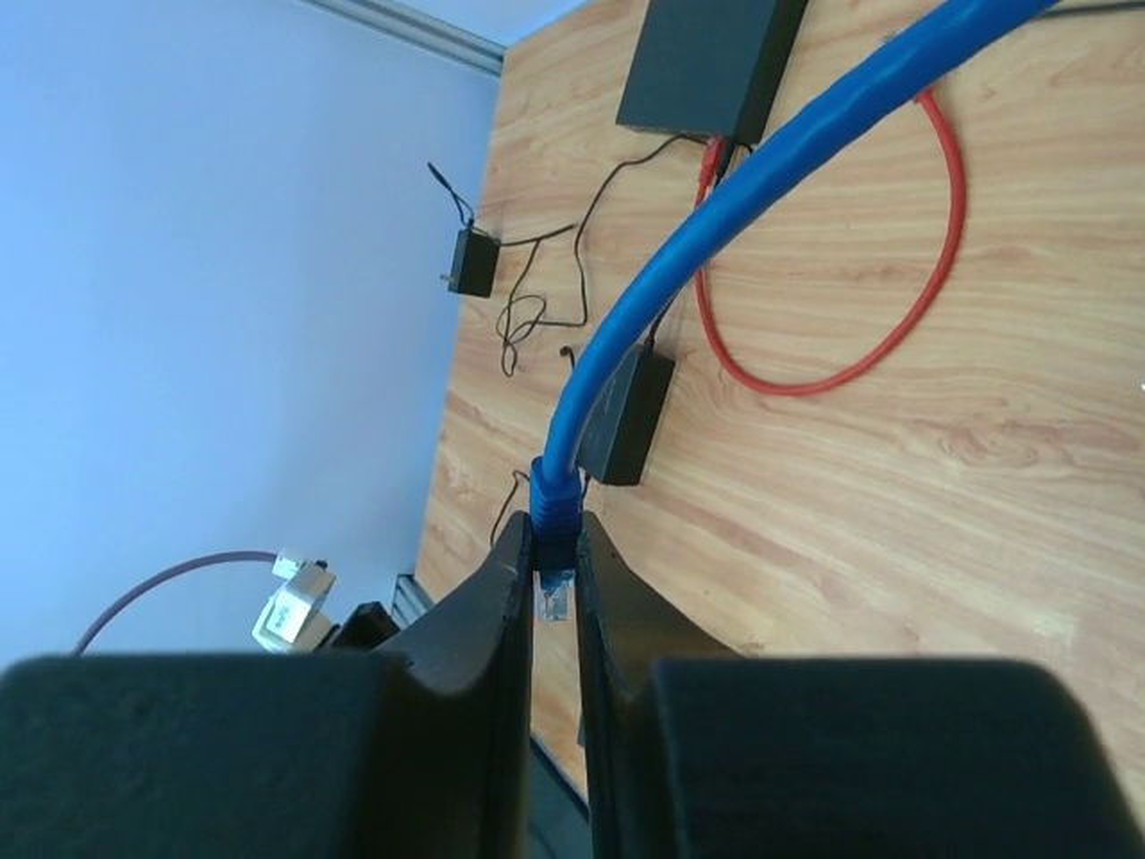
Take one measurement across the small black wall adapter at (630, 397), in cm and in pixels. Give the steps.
Real size ≈ 10.8 cm
Edges: (603, 483), (647, 349)
Apparent size = sqrt((647 - 603)^2 + (483 - 349)^2) = 141 px
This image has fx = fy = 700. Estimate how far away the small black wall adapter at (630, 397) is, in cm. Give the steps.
Depth = focal length * real size / apparent size = 700 * 10.8 / 141 = 53.6 cm
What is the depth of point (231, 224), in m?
0.815
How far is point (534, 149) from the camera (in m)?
0.772
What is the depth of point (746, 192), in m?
0.083
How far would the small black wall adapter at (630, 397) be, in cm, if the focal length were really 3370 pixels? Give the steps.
Depth = focal length * real size / apparent size = 3370 * 10.8 / 141 = 258.1 cm
